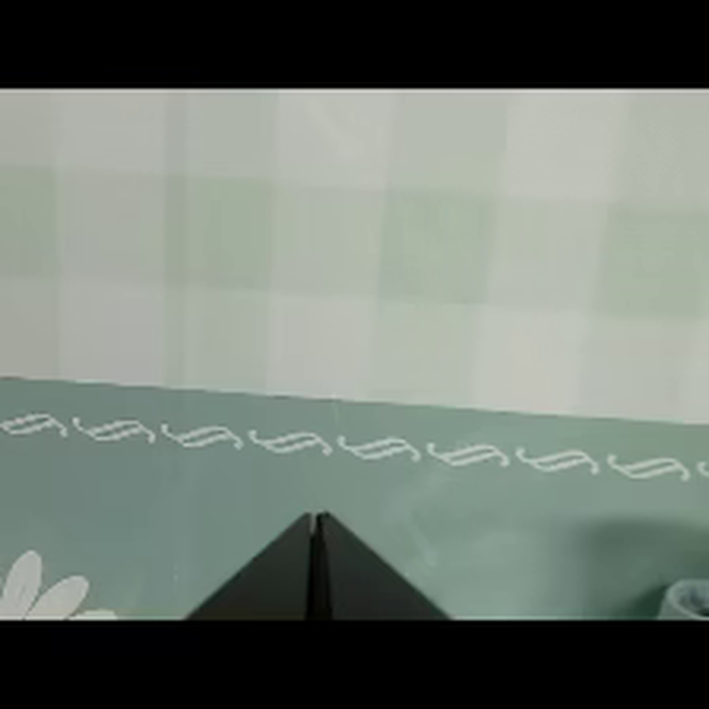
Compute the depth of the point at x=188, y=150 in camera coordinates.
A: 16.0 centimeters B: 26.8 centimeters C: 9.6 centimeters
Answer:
B
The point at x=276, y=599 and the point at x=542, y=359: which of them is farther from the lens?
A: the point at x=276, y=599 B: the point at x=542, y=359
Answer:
B
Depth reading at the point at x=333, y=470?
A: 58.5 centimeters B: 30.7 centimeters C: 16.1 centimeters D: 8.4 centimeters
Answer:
B
